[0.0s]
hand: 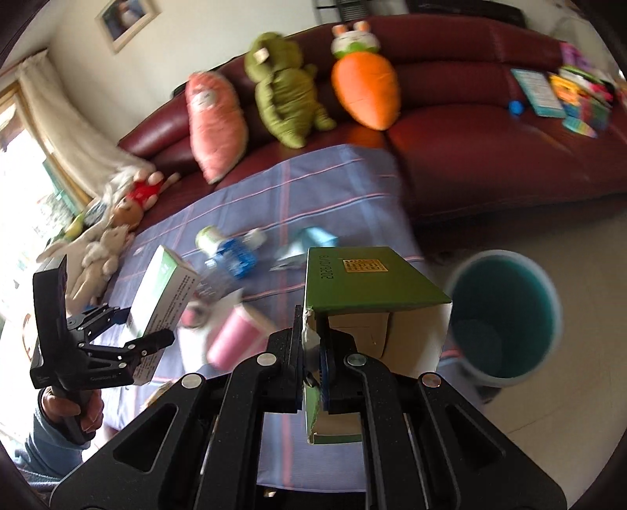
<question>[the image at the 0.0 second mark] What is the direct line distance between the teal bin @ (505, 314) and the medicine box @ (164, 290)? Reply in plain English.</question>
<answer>The real-world distance between the teal bin @ (505, 314) and the medicine box @ (164, 290) is approximately 60.0 cm.</answer>
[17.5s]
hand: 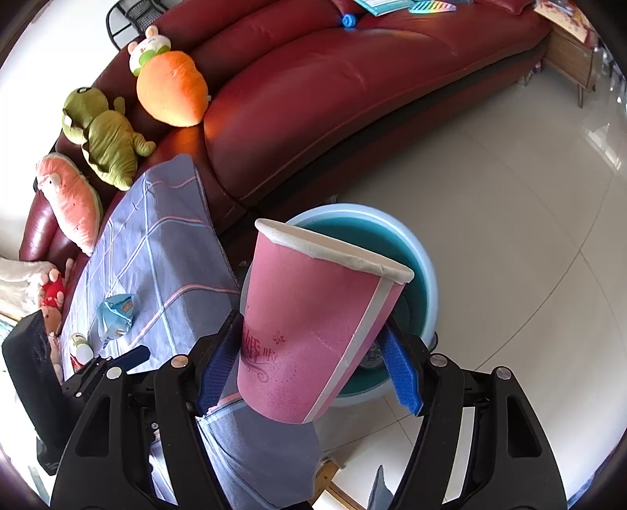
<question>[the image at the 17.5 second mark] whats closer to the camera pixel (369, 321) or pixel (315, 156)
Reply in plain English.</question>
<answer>Out of pixel (369, 321) and pixel (315, 156), closest to the camera is pixel (369, 321).</answer>
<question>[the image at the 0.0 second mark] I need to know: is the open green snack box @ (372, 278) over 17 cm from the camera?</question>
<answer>no</answer>
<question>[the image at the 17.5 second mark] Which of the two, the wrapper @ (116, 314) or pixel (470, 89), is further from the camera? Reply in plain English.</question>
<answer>Of the wrapper @ (116, 314) and pixel (470, 89), the one with the larger depth is pixel (470, 89).</answer>
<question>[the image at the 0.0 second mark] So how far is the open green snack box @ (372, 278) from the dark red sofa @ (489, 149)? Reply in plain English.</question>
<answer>The real-world distance between the open green snack box @ (372, 278) and the dark red sofa @ (489, 149) is approximately 69.6 cm.</answer>
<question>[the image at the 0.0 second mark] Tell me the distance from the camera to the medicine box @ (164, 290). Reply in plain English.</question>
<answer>The picture puts the medicine box @ (164, 290) at a depth of 19.2 cm.</answer>
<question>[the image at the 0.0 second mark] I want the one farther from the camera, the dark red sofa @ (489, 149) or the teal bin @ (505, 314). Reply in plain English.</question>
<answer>Comparing how far the dark red sofa @ (489, 149) and the teal bin @ (505, 314) are from the camera, the farther is the dark red sofa.</answer>
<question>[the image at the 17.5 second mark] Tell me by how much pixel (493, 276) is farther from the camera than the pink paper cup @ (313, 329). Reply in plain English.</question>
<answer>The depth offset of pixel (493, 276) relative to the pink paper cup @ (313, 329) is 45.9 cm.</answer>
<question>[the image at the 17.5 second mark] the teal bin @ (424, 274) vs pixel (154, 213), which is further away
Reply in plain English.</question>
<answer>In terms of distance to the camera, between the teal bin @ (424, 274) and pixel (154, 213) the larger belongs to pixel (154, 213).</answer>
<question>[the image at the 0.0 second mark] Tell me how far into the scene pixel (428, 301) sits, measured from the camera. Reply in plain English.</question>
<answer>Along the camera's viewing axis, pixel (428, 301) is 9.2 cm out.</answer>
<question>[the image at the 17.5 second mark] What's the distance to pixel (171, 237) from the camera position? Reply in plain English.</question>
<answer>Pixel (171, 237) is at a depth of 33.2 cm.</answer>
